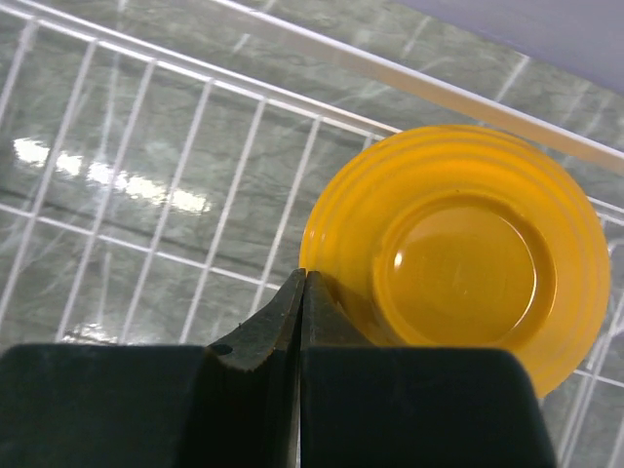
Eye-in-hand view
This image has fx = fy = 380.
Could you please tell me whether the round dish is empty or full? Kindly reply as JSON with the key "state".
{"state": "empty"}
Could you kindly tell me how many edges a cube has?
A cube has twelve edges.
The spot at pixel <470, 219> and the spot at pixel <23, 254>: how much farther off is the second one in mm? No need to be exact.
73
What depth would a depth sensor at the camera report for the orange bowl @ <458, 263> in mm? No need to be exact.
135
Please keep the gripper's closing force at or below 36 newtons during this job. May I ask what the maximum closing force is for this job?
36 newtons
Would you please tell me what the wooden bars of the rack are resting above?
The bars look like metal wire, not wood; a grey marbled surface is below.
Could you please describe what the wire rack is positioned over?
The wire rack is over a grey, marbled surface.
Looking at this photo, is the spot at pixel <505, 324> or the spot at pixel <206, 126> farther from where the picture was taken?
spot at pixel <206, 126>
How far apart, point to point, are the orange bowl @ <458, 263> and the spot at pixel <31, 247> in mm? No need to be exact.
220
